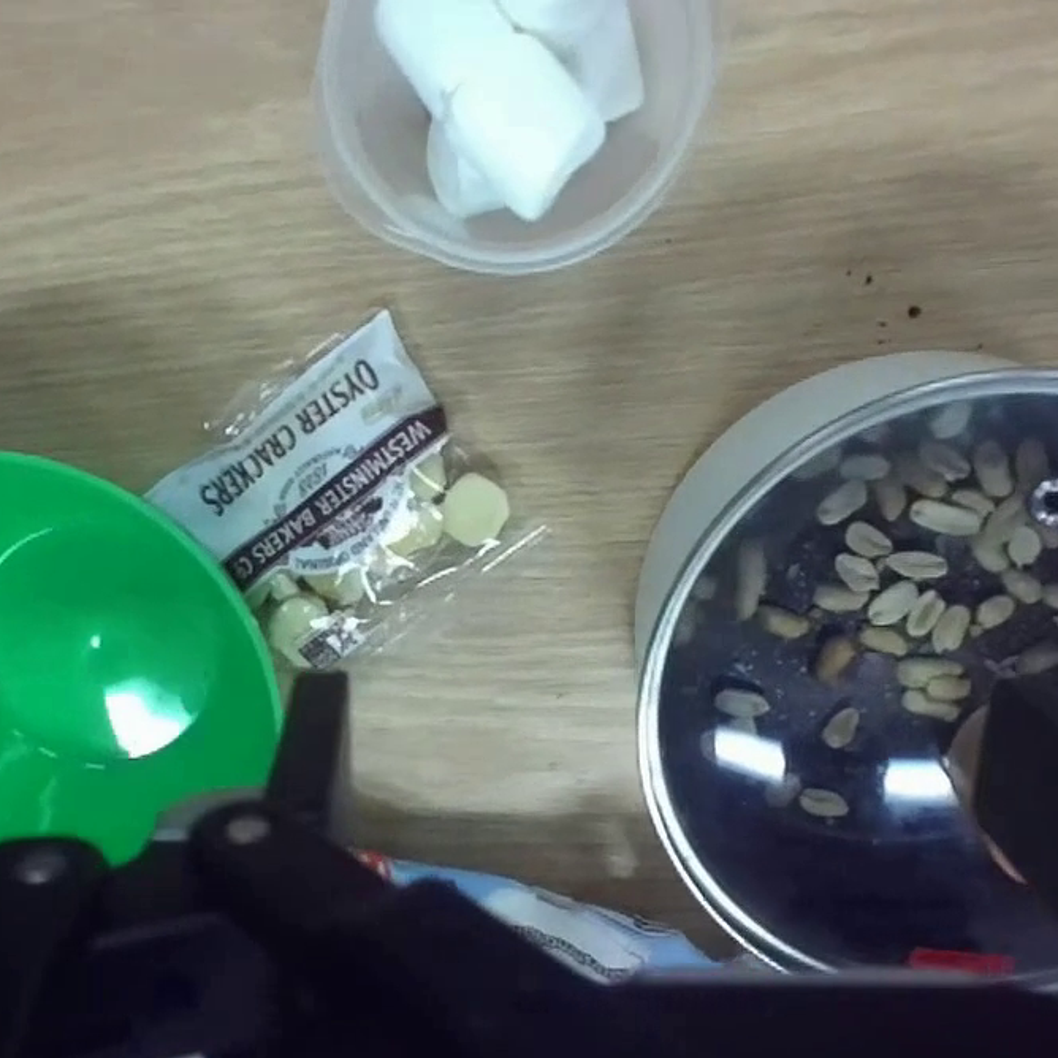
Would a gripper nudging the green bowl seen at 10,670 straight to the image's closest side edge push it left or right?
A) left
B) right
A
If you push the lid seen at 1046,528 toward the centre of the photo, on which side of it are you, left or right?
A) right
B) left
A
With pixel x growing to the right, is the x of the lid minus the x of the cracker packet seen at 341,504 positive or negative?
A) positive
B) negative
A
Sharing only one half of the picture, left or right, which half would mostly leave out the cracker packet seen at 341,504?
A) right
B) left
A
